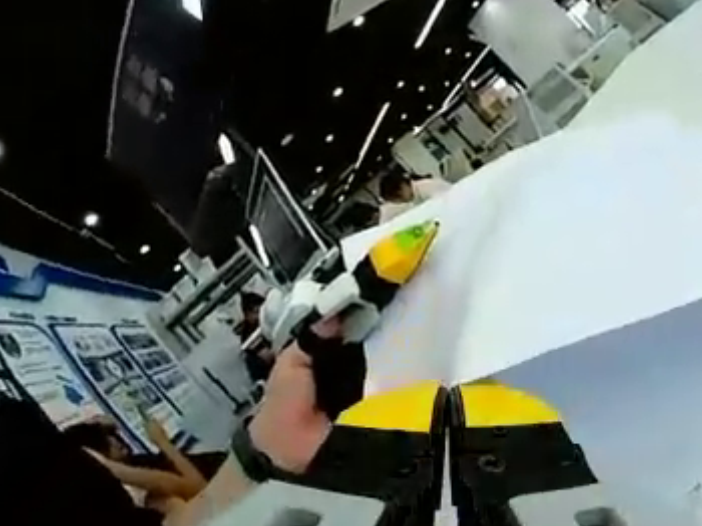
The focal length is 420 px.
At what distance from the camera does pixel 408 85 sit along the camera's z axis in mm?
5108

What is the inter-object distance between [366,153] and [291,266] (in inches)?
190.49

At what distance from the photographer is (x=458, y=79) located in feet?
16.493

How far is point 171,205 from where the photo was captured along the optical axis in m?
1.112

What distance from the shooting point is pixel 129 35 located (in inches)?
29.65

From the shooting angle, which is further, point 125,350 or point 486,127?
point 486,127

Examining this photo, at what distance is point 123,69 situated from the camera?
0.829 meters

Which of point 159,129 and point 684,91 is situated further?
point 159,129

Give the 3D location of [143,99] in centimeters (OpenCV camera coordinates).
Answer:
(-51.5, -35.4, 86.8)

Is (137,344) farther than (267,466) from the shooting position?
Yes

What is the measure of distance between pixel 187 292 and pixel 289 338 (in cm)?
467.7

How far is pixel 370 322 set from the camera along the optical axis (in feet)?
0.961

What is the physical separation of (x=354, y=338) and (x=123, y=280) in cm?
479.5

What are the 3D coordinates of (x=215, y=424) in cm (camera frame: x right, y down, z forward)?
(-125.3, 145.0, 345.6)

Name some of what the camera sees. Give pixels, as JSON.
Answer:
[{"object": "seated person", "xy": [25, 524]}]

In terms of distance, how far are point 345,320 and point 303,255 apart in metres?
0.586

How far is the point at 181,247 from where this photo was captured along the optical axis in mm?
5053

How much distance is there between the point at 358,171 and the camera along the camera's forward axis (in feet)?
18.760
